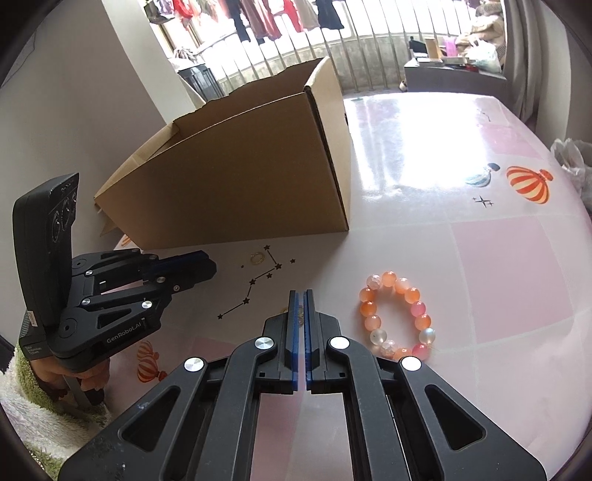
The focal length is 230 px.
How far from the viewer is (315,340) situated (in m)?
0.080

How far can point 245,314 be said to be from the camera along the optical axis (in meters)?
0.164

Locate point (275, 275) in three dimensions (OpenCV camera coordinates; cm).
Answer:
(-2.2, 2.6, 18.1)

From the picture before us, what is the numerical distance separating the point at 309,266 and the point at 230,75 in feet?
7.880

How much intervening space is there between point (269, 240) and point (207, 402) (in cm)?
16.4

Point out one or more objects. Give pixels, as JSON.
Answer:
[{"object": "orange bead bracelet", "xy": [396, 315]}, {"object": "tall open cardboard box", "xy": [237, 181]}, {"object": "pink tablecloth", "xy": [500, 259]}, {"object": "wall", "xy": [74, 111]}]

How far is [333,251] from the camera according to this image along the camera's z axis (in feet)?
0.583

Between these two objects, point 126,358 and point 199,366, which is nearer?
point 199,366

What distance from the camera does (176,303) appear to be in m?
0.197

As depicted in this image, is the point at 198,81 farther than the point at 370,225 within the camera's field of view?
Yes

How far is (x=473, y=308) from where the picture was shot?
4.36 inches

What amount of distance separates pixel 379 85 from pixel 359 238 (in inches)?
85.35

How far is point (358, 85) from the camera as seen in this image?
66.69 inches

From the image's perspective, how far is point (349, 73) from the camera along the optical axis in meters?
1.615

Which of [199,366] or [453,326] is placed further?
[453,326]

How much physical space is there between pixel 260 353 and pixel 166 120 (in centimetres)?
126.0

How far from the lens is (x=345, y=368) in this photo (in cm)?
6.7

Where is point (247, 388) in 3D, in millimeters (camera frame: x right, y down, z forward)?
(-16, 42, 54)
